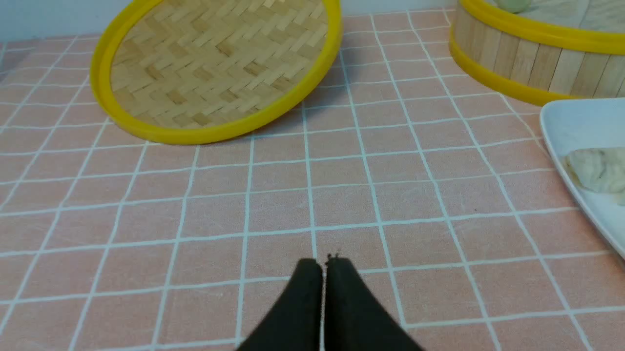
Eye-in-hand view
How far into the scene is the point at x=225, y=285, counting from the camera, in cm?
27.4 cm.
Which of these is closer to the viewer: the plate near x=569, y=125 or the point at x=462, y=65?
The plate near x=569, y=125.
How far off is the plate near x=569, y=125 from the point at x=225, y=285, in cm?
30.0 cm.
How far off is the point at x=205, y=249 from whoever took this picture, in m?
0.295 m.
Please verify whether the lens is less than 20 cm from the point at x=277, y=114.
No.
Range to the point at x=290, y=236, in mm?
302 mm.
